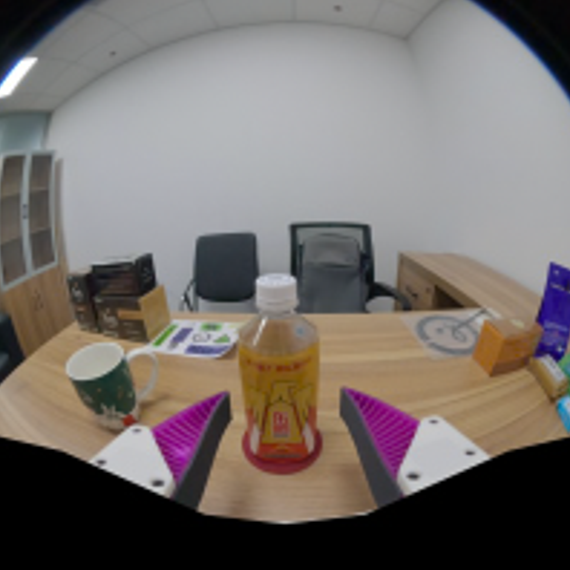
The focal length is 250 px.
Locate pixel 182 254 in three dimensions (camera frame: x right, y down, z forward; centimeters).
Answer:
(-72.4, -21.9, 167.7)

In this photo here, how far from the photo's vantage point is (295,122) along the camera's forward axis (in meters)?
1.418

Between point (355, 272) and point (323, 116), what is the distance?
1.109 metres

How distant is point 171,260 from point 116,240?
545mm

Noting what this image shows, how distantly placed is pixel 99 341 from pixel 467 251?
1731 millimetres

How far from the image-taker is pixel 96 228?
1613 mm

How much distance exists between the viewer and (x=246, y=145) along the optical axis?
4.816 feet

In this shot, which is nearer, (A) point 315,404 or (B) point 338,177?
(A) point 315,404

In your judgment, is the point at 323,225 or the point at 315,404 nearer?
the point at 315,404

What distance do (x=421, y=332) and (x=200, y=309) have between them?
4.876 ft

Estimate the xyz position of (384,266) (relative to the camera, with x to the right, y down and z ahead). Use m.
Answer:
(0.699, -0.137, 1.677)

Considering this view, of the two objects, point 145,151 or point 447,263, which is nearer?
point 447,263

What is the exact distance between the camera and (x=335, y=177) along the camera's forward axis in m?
1.519

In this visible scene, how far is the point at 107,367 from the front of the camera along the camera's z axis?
26.1 centimetres

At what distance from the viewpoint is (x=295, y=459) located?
201 mm

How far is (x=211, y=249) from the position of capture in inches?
55.37

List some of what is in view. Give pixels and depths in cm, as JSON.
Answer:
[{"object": "mug", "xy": [102, 381], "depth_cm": 19.9}, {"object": "desk", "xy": [395, 364], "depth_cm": 37.0}, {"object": "bottle", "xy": [280, 390], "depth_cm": 16.7}]

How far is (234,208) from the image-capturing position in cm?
158.8
